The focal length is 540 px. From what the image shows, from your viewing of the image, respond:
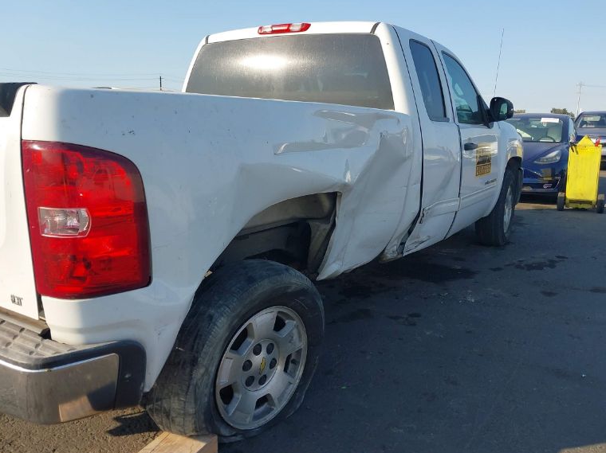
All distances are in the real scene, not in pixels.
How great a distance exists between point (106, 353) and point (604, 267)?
17.3ft

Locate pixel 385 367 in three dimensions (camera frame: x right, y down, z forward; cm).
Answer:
(50, 85, 330)

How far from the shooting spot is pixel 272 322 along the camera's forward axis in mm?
2497

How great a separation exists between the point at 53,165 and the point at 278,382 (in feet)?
5.03

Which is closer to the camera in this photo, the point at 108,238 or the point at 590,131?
the point at 108,238

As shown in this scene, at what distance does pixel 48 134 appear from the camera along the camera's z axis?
1633 mm

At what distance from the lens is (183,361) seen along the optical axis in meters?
2.08

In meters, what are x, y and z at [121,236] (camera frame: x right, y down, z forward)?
(-0.59, 0.03, 1.76)

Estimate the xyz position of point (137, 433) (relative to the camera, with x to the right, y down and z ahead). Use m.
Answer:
(-0.78, 0.98, 2.56)

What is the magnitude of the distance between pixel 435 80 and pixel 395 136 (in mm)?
1245

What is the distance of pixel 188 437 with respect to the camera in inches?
86.9

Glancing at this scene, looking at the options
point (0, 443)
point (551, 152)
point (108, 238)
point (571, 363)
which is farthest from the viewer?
point (551, 152)

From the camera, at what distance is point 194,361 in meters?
2.09

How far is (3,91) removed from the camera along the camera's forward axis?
5.55ft

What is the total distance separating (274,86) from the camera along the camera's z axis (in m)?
4.00

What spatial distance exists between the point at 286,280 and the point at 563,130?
927cm

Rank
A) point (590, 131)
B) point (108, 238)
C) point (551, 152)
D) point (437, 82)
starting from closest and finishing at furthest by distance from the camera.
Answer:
point (108, 238) < point (437, 82) < point (551, 152) < point (590, 131)

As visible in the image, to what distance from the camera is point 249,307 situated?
7.44 ft

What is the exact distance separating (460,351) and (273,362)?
4.86 ft

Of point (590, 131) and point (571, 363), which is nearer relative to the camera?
point (571, 363)

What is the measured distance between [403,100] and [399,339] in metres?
1.59

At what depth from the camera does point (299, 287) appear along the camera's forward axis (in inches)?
99.7

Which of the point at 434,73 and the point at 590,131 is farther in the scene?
the point at 590,131
